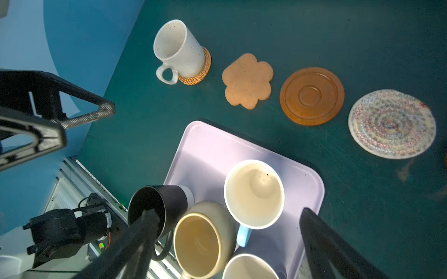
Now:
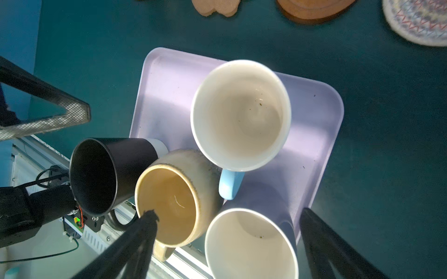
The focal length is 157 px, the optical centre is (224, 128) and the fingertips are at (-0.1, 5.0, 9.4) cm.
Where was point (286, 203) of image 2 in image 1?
[282, 256]
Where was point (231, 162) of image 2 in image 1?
[247, 220]
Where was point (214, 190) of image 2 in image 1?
[231, 237]
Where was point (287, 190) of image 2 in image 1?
[284, 245]
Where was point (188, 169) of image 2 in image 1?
[215, 219]
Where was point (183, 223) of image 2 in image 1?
[205, 260]
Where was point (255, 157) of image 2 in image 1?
[263, 219]
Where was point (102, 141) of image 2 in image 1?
[157, 189]
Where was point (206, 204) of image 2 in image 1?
[225, 248]
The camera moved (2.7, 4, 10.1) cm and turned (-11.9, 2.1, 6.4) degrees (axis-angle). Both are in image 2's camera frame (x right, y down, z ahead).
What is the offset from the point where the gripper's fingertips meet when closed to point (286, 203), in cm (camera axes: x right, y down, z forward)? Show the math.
In image 1: (282, 256)
Lens distortion: small
With the camera's turn undone = (282, 256) rotated by (11.9, -2.1, -6.4) degrees = (279, 202)
Shift in x = 279 − 286 = -7 px, too small to triangulate
Estimated depth ≈ 21.1 cm
Right of the camera ≈ 8.3 cm
Down from the camera ≈ 9.5 cm
From the fingertips = (right, down, depth) − fingertips = (8.3, 9.5, 21.1) − (-0.1, 5.0, 9.4) = (8.4, 4.5, 11.7) cm
Is that point where the fingertips would close? no
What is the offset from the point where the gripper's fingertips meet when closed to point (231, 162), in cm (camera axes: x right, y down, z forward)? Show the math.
In image 1: (247, 220)
Lens distortion: small, but non-square pixels can throw off triangulation
Estimated depth ≈ 13.4 cm
Right of the camera ≈ 0.5 cm
Down from the camera ≈ 2.7 cm
From the fingertips = (right, down, depth) − fingertips = (0.5, 2.7, 13.4) − (-0.1, 5.0, 9.4) = (0.6, -2.3, 4.0) cm
Is that point where the fingertips would close? no
